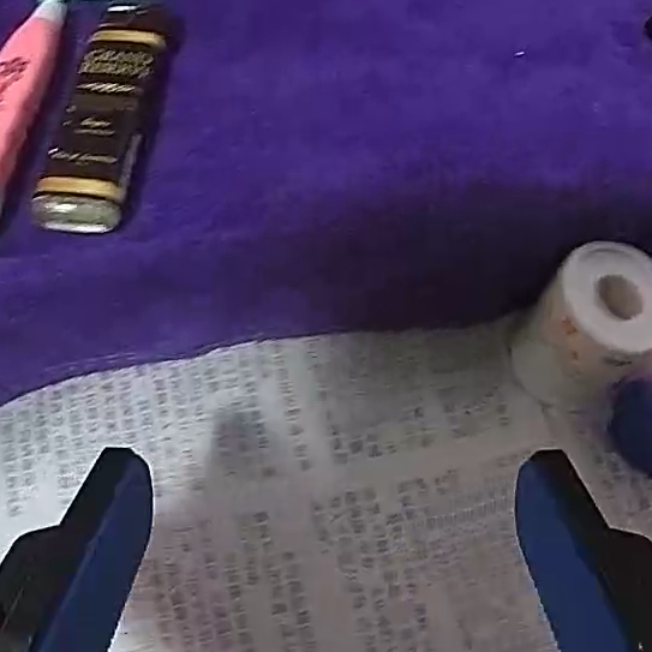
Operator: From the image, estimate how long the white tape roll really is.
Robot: ~0.041 metres
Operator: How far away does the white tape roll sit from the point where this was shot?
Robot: ~0.157 metres
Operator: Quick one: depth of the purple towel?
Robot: ~0.213 metres
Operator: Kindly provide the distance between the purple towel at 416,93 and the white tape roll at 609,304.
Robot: ~0.090 metres
